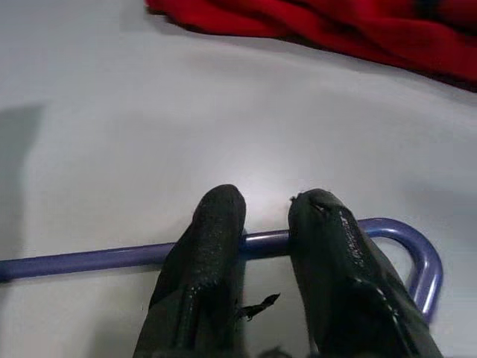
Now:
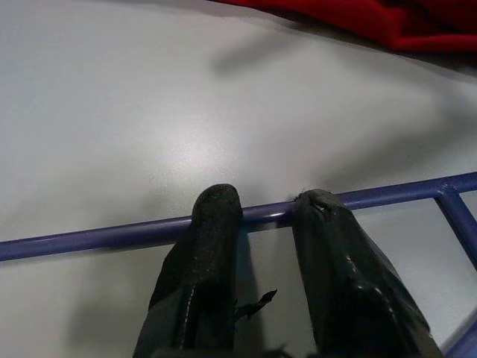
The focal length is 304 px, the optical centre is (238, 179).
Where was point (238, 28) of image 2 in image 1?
[374, 90]
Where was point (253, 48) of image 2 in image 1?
[392, 112]
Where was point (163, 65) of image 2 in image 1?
[294, 115]
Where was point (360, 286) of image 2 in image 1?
on the gripper
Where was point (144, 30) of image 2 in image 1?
[275, 79]
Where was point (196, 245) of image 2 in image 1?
on the gripper
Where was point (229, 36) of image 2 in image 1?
[364, 96]
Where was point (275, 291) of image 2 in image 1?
moved
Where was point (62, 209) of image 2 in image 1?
hidden
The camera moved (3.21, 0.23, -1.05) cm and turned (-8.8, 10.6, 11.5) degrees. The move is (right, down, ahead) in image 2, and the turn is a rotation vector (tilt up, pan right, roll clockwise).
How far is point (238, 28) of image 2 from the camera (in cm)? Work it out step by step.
Same point in image 1: (374, 90)
Lens distortion: small
Corrected for the turn = (374, 90) rotated by (8.8, -10.6, -11.5) degrees = (293, 23)
Disparity in x = 293 - 238 = 55 px
Pixels from centre = 293 - 238 = 55 px
Depth = (focal length * move right - pixels from centre * move ahead) / disparity = (304 * 3.21 - 55 * (-1.05)) / 55 = (975.84 - (-57.75)) / 55 = 1033.59 / 55 = 18.8 cm
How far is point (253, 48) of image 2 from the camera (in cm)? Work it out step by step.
Same point in image 1: (392, 112)
Lens distortion: small
Corrected for the turn = (392, 112) rotated by (8.8, -10.6, -11.5) degrees = (313, 44)
Disparity in x = 313 - 253 = 60 px
Pixels from centre = 313 - 238 = 75 px
Depth = (focal length * move right - pixels from centre * move ahead) / disparity = (304 * 3.21 - 75 * (-1.05)) / 60 = (975.84 - (-78.75)) / 60 = 1054.59 / 60 = 17.6 cm
